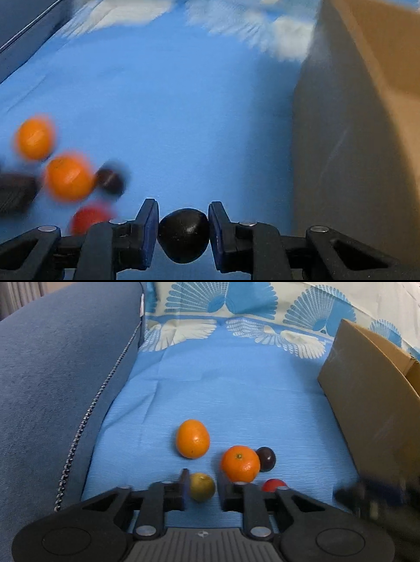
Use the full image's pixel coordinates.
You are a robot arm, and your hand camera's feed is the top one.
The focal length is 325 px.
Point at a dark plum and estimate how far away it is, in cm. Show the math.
Position in the image: (182, 241)
Edge pixels: (184, 208), (184, 264)
Size in pixels = 264 - 208 = 56 px
Physical size ≈ 2.4 cm
Depth = focal length × physical size / size in pixels = 325 × 2.4 / 56 = 13.9 cm
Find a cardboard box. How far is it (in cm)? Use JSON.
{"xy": [359, 123], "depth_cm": 14.9}
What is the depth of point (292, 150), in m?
0.292
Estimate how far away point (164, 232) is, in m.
0.131
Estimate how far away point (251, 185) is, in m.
0.262
